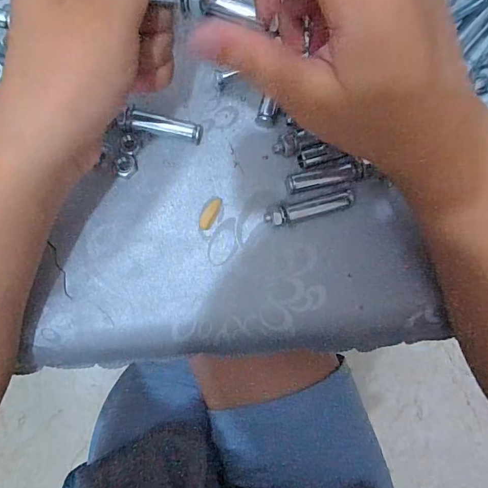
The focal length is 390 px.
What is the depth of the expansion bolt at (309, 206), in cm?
23.5
